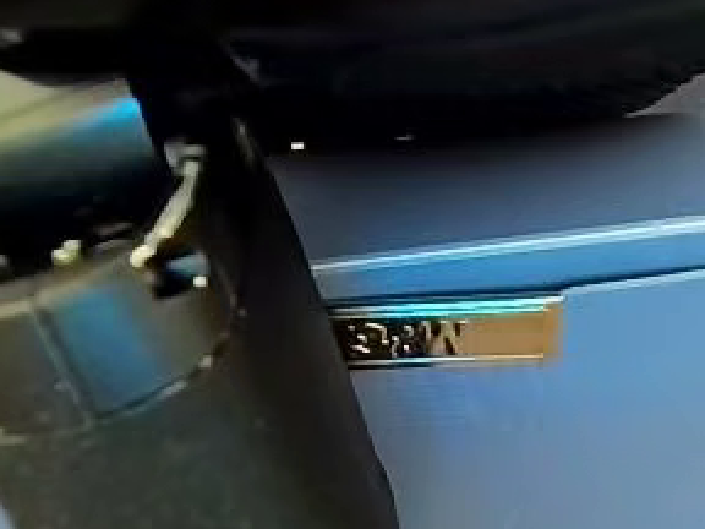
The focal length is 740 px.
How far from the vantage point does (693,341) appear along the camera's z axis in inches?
2.94

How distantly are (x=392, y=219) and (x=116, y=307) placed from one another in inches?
1.12

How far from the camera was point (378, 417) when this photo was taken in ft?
0.264

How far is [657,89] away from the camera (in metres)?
0.073

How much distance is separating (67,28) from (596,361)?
0.057m

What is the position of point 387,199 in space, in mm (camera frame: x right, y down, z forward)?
(4, -6, 75)

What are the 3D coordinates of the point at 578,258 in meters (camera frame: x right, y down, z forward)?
(0.021, 0.000, 0.067)

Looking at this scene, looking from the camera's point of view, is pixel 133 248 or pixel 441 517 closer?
pixel 133 248

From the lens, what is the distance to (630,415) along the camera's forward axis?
0.081 meters

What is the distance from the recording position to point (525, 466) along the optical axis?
0.086m

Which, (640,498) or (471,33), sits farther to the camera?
(640,498)

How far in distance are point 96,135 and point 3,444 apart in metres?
0.026

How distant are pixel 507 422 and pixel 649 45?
0.041m

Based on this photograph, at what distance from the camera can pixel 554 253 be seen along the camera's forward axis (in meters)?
0.067

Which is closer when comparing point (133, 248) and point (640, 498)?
point (133, 248)

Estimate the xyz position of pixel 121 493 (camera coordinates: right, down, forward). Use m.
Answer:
(-0.020, 0.019, 0.061)

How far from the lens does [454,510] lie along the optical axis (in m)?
0.091

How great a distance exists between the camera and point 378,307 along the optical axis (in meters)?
0.071

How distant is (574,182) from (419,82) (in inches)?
0.73

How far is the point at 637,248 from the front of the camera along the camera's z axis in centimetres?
6.6

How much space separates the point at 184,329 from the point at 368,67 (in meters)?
0.026
